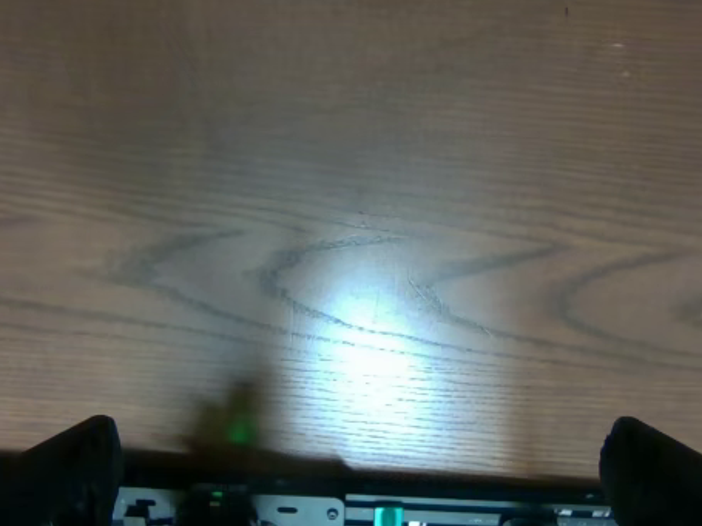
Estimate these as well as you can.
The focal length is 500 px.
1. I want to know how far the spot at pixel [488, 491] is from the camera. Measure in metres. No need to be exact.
0.41 metres
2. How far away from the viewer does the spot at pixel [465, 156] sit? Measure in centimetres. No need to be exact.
32 centimetres
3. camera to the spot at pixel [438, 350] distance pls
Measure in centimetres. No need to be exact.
37 centimetres
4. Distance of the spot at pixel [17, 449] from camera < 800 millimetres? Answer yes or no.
yes
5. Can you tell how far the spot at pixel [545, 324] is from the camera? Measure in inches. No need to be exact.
14 inches
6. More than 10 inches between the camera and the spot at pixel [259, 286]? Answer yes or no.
yes
